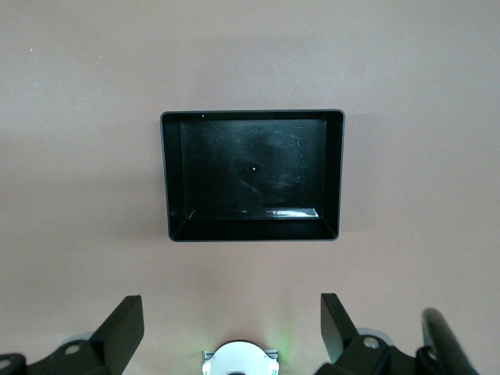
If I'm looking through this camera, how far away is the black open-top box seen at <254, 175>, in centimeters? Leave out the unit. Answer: 64.7
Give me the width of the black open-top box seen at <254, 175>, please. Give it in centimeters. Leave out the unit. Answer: 33.0
